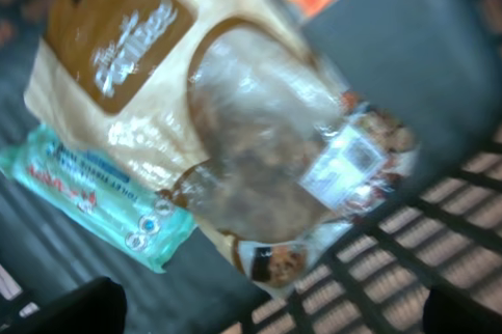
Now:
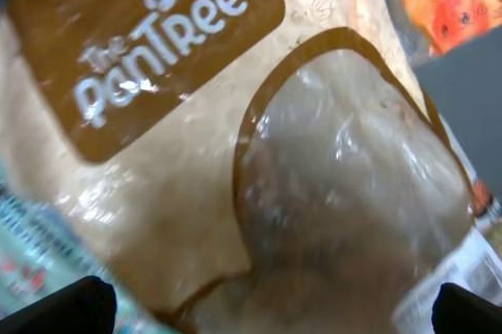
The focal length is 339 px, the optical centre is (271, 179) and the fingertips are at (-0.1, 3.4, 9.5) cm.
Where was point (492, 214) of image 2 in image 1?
[358, 112]
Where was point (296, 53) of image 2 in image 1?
[208, 36]
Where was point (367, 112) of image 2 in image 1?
[262, 62]
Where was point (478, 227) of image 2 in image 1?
[348, 121]
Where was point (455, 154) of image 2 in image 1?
[326, 78]
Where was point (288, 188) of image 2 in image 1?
[223, 113]
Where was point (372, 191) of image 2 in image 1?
[273, 107]
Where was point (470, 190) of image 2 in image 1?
[339, 99]
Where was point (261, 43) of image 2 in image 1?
[187, 34]
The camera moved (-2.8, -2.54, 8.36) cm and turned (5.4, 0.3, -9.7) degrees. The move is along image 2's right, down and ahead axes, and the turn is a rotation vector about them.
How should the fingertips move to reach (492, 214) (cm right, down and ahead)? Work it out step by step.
Match in image 1: (358, 112)
Lens distortion: small
Without the rotation = (358, 112) rotated by (-5.4, -0.3, 9.7) degrees = (362, 160)
Disparity in x = 362 − 492 = -130 px
Pixels from centre = 362 − 271 = 91 px
Depth = (focal length × move right − pixels from centre × move ahead) / disparity = (339 × (-2.8) − 91 × 8.36) / (-130) = (-949.2 − 760.76) / (-130) = -1709.96 / (-130) = 13.2 cm
Right of the camera = (x − centre x) × depth / focal length = (492 − 271) × 13.2 / 339 = 8.6 cm
Down from the camera = (y − centre y) × depth / focal length = (214 − 179) × 13.2 / 339 = 1.4 cm
Offset = (right, down, depth) − fingertips = (8.6, 1.4, 13.2) − (-0.1, 3.4, 9.5) = (8.7, -2.0, 3.7) cm
Between the fingers? no
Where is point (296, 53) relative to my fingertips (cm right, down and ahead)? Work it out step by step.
Match in image 1: (208, 36)
Lens distortion: small
Without the rotation = (208, 36) rotated by (-5.4, -0.3, 9.7) degrees = (230, 64)
Disparity in x = 230 − 296 = -66 px
Pixels from centre = 230 − 271 = -41 px
Depth = (focal length × move right − pixels from centre × move ahead) / disparity = (339 × (-2.8) − (-41) × 8.36) / (-66) = (-949.2 − (-342.76)) / (-66) = -606.44 / (-66) = 9.2 cm
Right of the camera = (x − centre x) × depth / focal length = (296 − 271) × 9.2 / 339 = 0.7 cm
Down from the camera = (y − centre y) × depth / focal length = (53 − 179) × 9.2 / 339 = -3.4 cm
Offset = (right, down, depth) − fingertips = (0.7, -3.4, 9.2) − (-0.1, 3.4, 9.5) = (0.8, -6.8, -0.3) cm
Between the fingers? no
